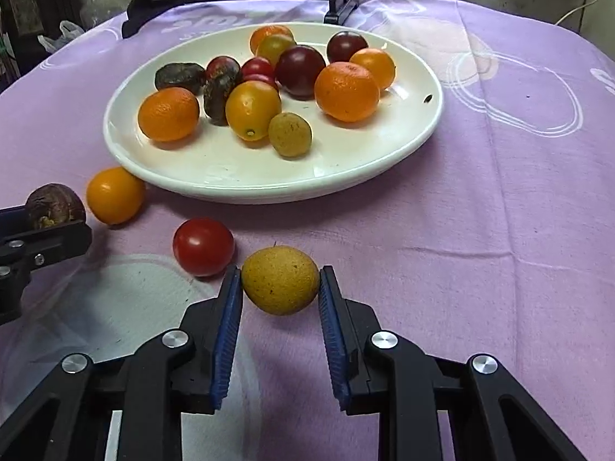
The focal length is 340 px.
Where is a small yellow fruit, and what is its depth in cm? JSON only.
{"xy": [280, 281], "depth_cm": 11.1}
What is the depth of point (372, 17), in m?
0.396
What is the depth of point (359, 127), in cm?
23.2
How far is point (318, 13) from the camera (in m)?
0.425
